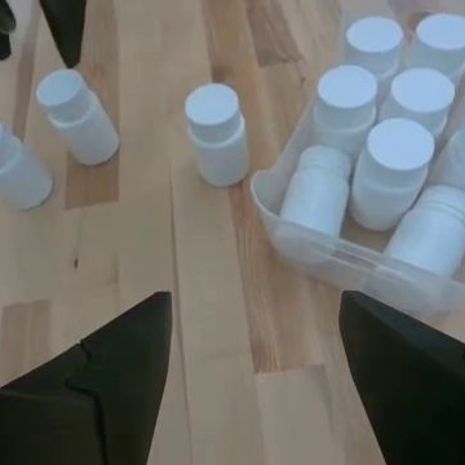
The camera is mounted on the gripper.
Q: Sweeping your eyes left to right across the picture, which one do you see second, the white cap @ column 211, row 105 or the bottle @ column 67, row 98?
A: The white cap
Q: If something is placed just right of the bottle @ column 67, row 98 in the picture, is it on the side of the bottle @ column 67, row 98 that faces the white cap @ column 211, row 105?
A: Yes
